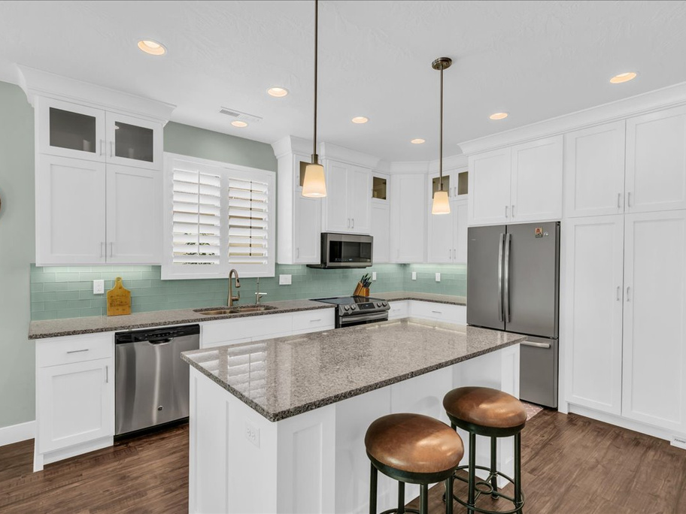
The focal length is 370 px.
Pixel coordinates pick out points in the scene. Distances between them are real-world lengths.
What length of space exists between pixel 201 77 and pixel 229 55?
406 millimetres

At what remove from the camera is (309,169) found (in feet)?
6.37

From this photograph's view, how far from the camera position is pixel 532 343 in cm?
347

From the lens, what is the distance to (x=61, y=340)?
8.34 feet

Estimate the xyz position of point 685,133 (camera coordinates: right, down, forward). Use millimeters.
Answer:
(2517, -909, 2692)

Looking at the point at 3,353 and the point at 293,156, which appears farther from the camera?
the point at 293,156

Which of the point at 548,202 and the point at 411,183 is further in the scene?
the point at 411,183

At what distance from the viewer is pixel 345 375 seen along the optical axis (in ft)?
5.00

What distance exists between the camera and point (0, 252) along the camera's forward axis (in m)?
2.78

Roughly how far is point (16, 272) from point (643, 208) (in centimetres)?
484

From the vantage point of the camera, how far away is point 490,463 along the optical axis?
7.68 feet

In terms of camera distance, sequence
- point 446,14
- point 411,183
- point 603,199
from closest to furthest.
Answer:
point 446,14
point 603,199
point 411,183

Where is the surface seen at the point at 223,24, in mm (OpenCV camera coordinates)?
(-651, -1266, 2029)

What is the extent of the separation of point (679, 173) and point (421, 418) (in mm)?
2733

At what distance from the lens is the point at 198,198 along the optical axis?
359 centimetres

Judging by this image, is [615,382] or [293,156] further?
[293,156]

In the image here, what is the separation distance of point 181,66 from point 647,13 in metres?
2.68

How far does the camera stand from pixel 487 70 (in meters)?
2.47

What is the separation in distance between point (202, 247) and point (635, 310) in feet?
12.4

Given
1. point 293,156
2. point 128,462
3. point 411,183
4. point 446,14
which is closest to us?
point 446,14

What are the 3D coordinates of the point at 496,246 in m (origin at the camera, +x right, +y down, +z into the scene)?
(1.57, -0.11, 3.77)

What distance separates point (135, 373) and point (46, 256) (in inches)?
41.3

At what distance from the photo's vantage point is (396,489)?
81.4 inches
